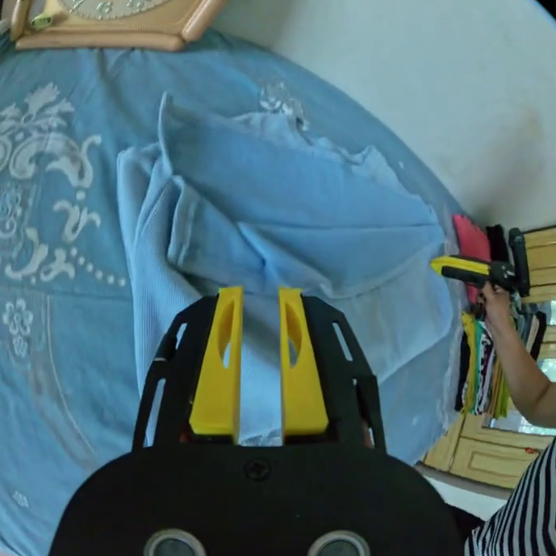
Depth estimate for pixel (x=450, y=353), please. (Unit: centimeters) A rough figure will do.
About 78 cm.
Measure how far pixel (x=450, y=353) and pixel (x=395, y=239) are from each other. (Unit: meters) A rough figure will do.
About 0.64 m.
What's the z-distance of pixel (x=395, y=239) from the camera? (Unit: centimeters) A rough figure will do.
About 57 cm.
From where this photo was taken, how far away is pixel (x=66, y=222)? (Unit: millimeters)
About 214 mm.
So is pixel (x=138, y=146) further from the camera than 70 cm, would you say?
No.
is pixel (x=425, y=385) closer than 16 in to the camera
No.
